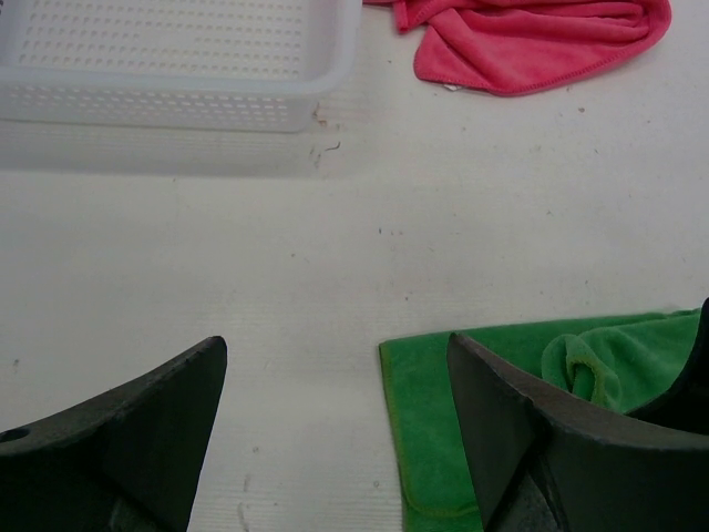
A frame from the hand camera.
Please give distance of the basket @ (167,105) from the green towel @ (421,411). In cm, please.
That's roughly 30.8 cm.
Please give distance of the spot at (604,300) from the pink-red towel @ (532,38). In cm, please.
That's roughly 27.8 cm.
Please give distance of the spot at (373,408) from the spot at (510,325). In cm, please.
That's roughly 13.2 cm.
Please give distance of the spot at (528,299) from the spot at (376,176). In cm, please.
That's roughly 17.2 cm.
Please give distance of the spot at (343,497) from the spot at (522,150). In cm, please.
That's roughly 34.2 cm.
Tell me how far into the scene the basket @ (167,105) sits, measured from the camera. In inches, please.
I'd estimate 13.1 in.
